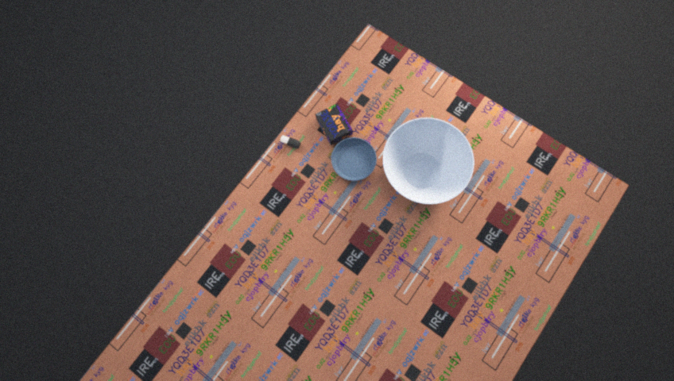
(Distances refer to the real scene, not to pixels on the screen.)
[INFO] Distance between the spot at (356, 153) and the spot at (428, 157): 13.6cm
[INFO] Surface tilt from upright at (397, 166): 42 degrees
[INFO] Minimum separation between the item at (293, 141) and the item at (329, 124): 4.8cm
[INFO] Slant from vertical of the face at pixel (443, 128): 22 degrees
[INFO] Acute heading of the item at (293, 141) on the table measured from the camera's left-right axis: 23 degrees
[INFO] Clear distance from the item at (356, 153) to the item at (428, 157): 2.9cm
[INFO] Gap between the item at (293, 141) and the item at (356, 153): 6.5cm
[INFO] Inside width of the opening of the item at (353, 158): 8.1cm
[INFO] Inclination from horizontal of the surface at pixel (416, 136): 53 degrees
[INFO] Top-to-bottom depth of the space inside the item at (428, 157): 6.5cm
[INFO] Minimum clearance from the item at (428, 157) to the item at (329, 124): 8.0cm
